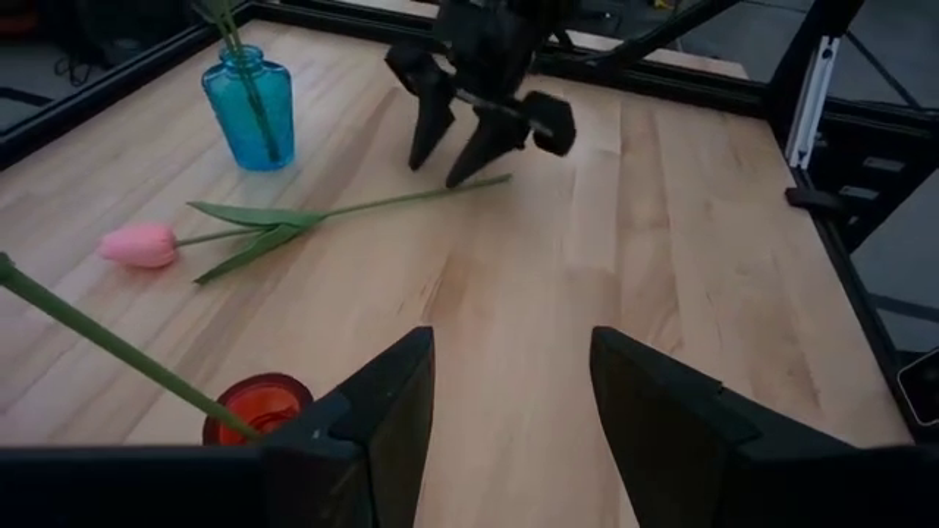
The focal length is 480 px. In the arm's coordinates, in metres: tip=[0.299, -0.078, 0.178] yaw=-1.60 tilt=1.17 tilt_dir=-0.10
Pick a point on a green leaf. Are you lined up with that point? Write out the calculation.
Green leaf: pixel (275, 236)
Spot straight below the gripper: below the picture
Gap right in the picture ≈ -0.141 m
Gap up in the picture ≈ 0.219 m
Picture right, in the arm's axes = (cos(yaw), sin(yaw)) = (cos(-1.60), sin(-1.60)) = (-0.029, -1.000)
Picture up, in the arm's axes = (-sin(yaw), cos(yaw)) = (1.000, -0.029)
Move = gap right · picture right + gap up · picture up = -0.141 · (-0.029, -1.000) + 0.219 · (1.000, -0.029) = (0.223, 0.135) m
New position = tip + move = (0.299, -0.078) + (0.223, 0.135) = (0.522, 0.057) m
Distance to move = √(0.223² + 0.135²) = 0.261 m
Lined up (within 0.02 m)? 0.261 ≥ 0.02, so no
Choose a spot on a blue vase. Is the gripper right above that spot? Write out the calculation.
Blue vase: pixel (253, 109)
Spot straight below the gripper: below the picture
Gap right in the picture ≈ -0.180 m
Gap up in the picture ≈ 0.312 m
Picture right, in the arm's axes = (cos(yaw), sin(yaw)) = (cos(-1.60), sin(-1.60)) = (-0.029, -1.000)
Picture up, in the arm's axes = (-sin(yaw), cos(yaw)) = (1.000, -0.029)
Move = gap right · picture right + gap up · picture up = -0.180 · (-0.029, -1.000) + 0.312 · (1.000, -0.029) = (0.317, 0.171) m
New position = tip + move = (0.299, -0.078) + (0.317, 0.171) = (0.616, 0.093) m
Distance to move = √(0.317² + 0.171²) = 0.360 m
Lined up (within 0.02 m)? 0.360 ≥ 0.02, so no
